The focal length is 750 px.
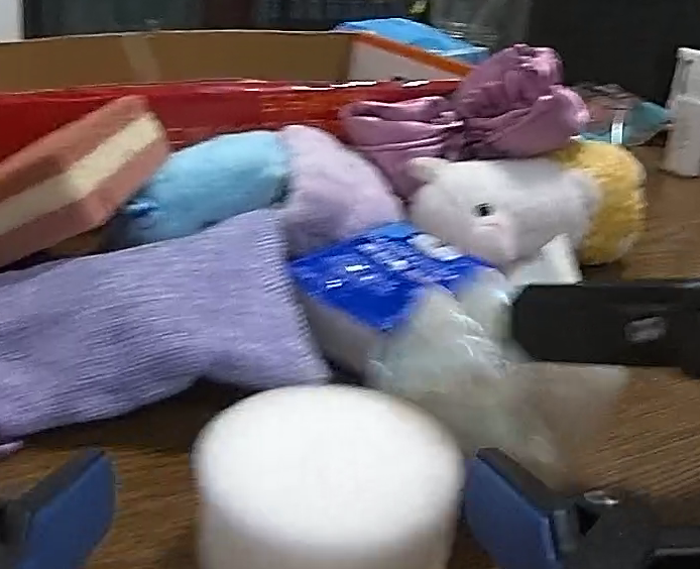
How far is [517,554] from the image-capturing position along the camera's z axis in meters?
0.118

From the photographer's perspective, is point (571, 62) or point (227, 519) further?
point (571, 62)

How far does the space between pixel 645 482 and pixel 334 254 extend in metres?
0.135

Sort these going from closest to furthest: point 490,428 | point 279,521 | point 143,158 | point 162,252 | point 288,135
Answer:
point 279,521
point 490,428
point 162,252
point 143,158
point 288,135

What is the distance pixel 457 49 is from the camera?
0.673 meters

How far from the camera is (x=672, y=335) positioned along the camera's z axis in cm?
12.6

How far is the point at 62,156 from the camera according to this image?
0.242m

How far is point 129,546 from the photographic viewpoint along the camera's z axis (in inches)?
6.70

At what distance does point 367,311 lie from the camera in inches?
9.67

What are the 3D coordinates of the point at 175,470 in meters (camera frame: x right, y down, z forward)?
(-0.047, 0.051, 0.197)

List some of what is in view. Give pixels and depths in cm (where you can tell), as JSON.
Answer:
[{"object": "white round foam puck", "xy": [327, 513], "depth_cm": 13.5}, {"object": "red cardboard box", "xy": [14, 134]}]

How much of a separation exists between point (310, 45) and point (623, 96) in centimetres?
27.0

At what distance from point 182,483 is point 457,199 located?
17.8cm

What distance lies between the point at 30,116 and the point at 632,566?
1.052 feet

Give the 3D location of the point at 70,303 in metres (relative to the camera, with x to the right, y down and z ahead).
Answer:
(-0.085, 0.006, 0.220)

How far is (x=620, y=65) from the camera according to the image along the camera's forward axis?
2.218 feet

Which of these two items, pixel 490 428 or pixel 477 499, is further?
pixel 490 428

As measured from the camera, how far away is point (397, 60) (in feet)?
1.748
